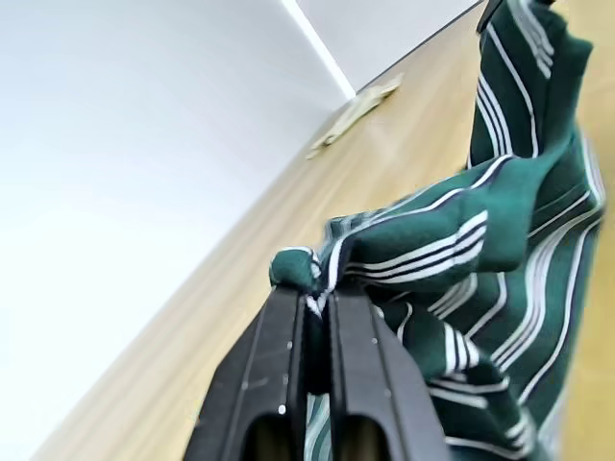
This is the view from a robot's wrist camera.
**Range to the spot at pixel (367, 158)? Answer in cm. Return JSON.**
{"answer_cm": 54.7}

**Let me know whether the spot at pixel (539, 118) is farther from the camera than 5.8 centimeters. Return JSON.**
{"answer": true}

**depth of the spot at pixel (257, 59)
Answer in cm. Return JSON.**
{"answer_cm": 90.8}

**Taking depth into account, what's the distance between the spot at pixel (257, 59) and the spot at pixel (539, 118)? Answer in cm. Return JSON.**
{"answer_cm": 97.3}

